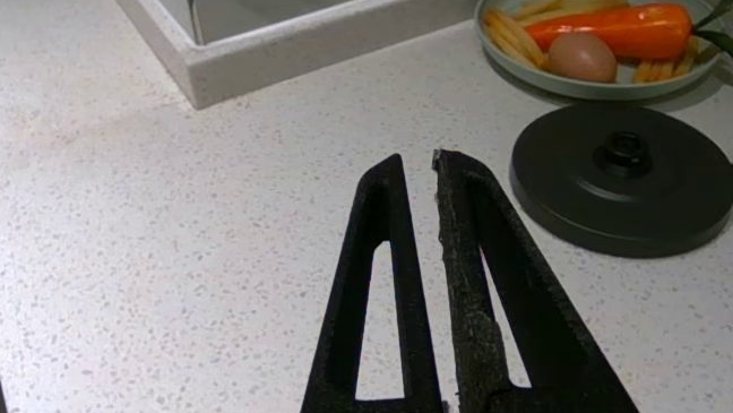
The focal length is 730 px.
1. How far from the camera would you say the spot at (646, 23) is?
approx. 0.542 metres
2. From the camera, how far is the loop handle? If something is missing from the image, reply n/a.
n/a
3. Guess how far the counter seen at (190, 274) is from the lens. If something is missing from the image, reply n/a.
approx. 0.432 metres
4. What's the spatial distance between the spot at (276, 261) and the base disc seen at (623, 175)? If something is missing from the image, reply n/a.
approx. 0.220 metres
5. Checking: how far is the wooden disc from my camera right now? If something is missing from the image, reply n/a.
n/a
